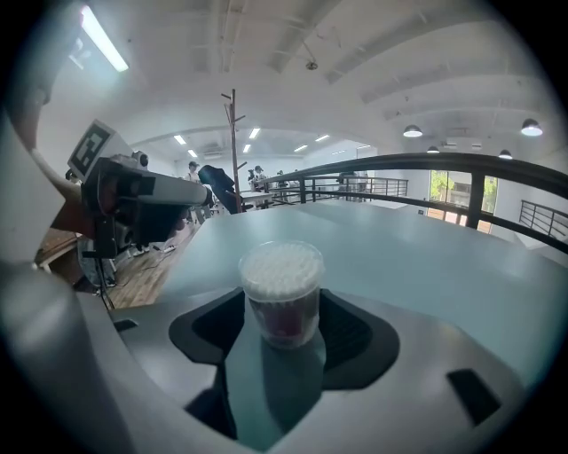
| the surface at (x=280, y=115) depth | 2.75 meters. |
| less depth (the surface at (x=293, y=307) vs the surface at (x=388, y=120)) | The surface at (x=293, y=307). |
| Euclidean the surface at (x=383, y=284)–the surface at (x=248, y=312) | 0.19 meters. |
| camera-nearest of the surface at (x=305, y=128) and the surface at (x=383, y=284) | The surface at (x=383, y=284). |
